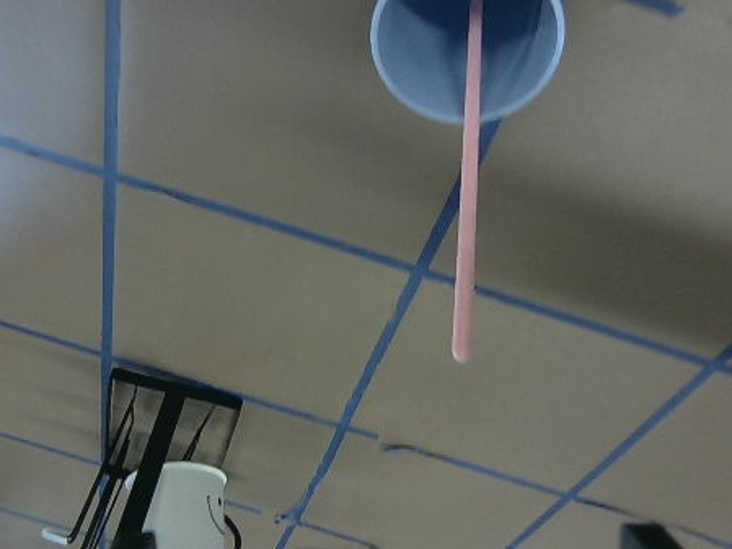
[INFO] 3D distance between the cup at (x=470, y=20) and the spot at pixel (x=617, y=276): 262mm.
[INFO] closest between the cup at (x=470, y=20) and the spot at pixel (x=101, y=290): The cup at (x=470, y=20).
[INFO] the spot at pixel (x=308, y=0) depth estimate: 424mm.
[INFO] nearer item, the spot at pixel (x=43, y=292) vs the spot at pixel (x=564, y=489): The spot at pixel (x=43, y=292).
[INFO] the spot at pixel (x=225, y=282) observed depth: 614mm.
